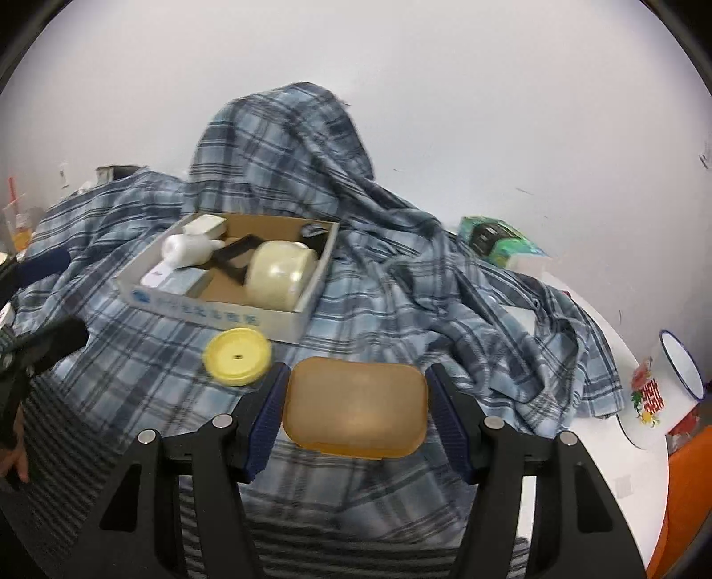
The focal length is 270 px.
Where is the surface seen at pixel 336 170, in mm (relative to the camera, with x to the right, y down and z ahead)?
(-21, -155, 308)

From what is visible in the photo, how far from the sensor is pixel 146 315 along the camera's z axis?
0.799 ft

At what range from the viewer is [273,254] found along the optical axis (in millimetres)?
226

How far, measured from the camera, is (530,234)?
47.3 centimetres

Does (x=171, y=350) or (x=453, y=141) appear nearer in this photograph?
(x=171, y=350)

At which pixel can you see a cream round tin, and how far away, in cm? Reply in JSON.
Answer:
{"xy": [281, 276], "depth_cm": 22.0}

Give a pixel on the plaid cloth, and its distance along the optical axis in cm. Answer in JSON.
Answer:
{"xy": [401, 276], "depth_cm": 30.9}

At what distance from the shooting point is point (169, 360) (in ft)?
0.675

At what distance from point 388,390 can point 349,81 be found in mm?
472

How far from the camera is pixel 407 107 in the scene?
0.373 meters

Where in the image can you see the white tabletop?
[623,446]

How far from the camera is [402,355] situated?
210mm

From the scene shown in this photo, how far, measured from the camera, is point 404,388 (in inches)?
4.15

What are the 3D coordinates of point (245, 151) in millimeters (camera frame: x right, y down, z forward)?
(-142, -193, 304)

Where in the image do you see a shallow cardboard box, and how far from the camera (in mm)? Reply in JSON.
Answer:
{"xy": [214, 312], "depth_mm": 226}

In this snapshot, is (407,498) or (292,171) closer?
(407,498)

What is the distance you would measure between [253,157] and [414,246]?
23.7 cm

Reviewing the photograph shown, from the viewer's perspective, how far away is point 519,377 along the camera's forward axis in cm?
20.1

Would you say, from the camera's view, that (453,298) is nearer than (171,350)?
No

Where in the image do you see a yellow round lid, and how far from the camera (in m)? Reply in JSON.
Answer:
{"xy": [238, 356], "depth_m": 0.217}

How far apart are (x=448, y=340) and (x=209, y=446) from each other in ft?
0.651

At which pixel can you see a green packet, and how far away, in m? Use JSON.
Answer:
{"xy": [499, 238], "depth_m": 0.354}

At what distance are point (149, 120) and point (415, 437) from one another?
728 mm
